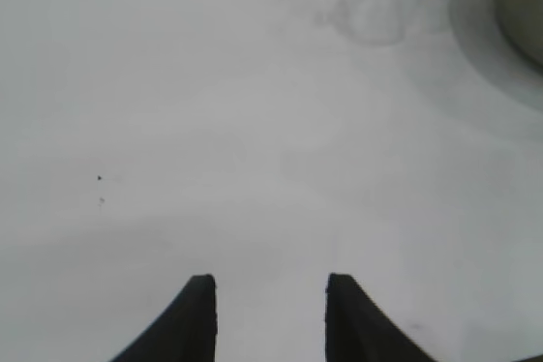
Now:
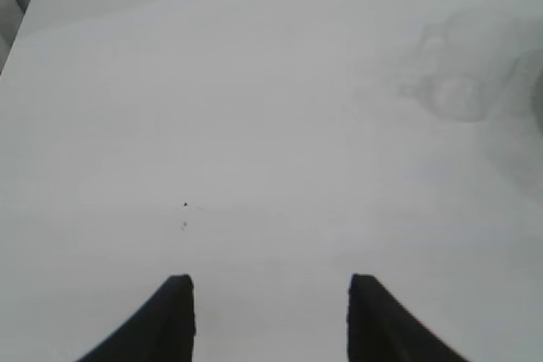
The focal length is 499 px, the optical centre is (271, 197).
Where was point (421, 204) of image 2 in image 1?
[349, 140]
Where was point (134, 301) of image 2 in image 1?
[63, 289]
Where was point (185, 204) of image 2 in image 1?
[99, 178]
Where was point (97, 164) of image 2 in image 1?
out of view
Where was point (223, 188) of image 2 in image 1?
[141, 151]
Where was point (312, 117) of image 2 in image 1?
[226, 59]
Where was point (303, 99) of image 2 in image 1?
[214, 39]
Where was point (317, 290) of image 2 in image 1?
[256, 246]
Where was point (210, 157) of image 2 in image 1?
[122, 118]
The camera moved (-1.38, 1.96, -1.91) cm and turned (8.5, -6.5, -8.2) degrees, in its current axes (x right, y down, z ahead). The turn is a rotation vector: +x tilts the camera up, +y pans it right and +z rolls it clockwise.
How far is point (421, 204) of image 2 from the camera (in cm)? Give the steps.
In image 1: (349, 140)
Lens distortion: small
Corrected for the turn = (349, 140) rotated by (-8.5, 6.5, 8.2) degrees = (410, 230)
Disparity in y = 230 - 204 = 26 px
Pixels from centre = 230 - 197 = 33 px
Depth = (focal length * move down - pixels from centre * move ahead) / disparity = (499 * 1.96 - 33 * (-1.91)) / 26 = (978.04 - (-63.03)) / 26 = 1041.07 / 26 = 40.0 cm
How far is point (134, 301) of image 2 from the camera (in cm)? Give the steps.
In image 1: (63, 289)
Lens distortion: small
Corrected for the turn = (63, 289) rotated by (-8.5, 6.5, 8.2) degrees = (105, 336)
Disparity in y = 336 - 301 = 35 px
Pixels from centre = 336 - 197 = 139 px
Depth = (focal length * move down - pixels from centre * move ahead) / disparity = (499 * 1.96 - 139 * (-1.91)) / 35 = (978.04 - (-265.49)) / 35 = 1243.53 / 35 = 35.5 cm
